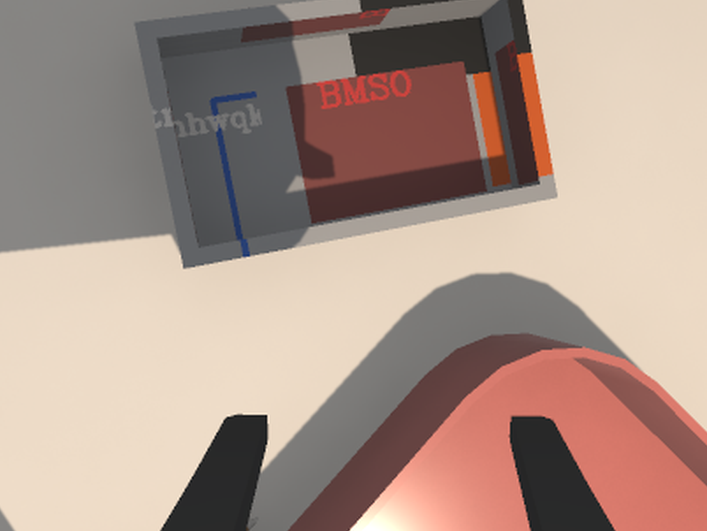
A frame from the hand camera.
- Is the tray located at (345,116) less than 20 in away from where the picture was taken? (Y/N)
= Y
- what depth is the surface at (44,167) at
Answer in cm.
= 20.8
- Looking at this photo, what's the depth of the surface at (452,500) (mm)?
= 226
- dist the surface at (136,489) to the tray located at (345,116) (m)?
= 0.117
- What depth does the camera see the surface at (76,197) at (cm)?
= 21.0
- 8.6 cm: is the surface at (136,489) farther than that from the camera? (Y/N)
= Y
